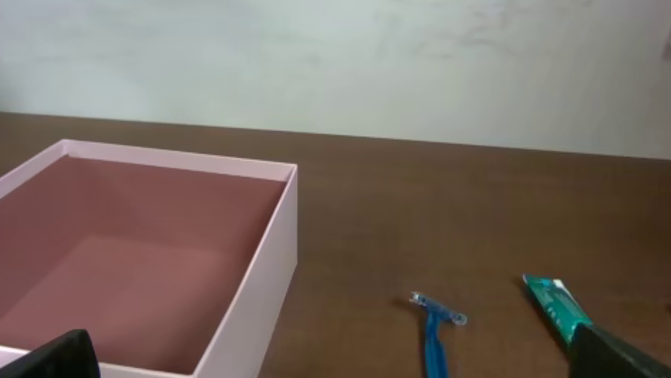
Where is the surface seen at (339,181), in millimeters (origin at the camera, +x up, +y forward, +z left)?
(8, 520, -4)

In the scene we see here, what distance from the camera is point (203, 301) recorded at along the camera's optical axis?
13.60 inches

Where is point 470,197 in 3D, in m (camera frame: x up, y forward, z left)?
(-0.009, 0.502, -0.143)

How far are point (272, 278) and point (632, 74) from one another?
0.518 m

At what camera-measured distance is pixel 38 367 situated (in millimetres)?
75

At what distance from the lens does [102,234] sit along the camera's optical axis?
0.404m

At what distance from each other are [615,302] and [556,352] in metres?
0.087

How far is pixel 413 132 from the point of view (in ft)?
2.046

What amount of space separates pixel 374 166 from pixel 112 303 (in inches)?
12.74

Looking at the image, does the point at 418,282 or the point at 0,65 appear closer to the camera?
the point at 418,282

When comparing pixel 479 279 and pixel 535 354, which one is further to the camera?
pixel 479 279

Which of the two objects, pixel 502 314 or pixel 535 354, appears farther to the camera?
pixel 502 314

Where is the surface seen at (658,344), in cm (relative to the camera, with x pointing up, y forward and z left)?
(-10.9, 33.4, -22.8)

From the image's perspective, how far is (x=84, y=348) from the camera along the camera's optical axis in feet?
0.295

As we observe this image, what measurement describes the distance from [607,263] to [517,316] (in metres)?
0.123

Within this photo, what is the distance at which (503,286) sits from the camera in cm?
38.1

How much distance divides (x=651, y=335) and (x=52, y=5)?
0.711m

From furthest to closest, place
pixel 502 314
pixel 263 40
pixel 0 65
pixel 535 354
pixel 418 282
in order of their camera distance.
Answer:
pixel 0 65
pixel 263 40
pixel 418 282
pixel 502 314
pixel 535 354

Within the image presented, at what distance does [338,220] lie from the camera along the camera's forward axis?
450mm

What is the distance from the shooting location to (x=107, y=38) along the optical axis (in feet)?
1.921

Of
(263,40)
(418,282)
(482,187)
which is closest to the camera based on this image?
(418,282)

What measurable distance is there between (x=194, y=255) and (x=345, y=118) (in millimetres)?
304

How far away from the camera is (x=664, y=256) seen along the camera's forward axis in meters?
0.426
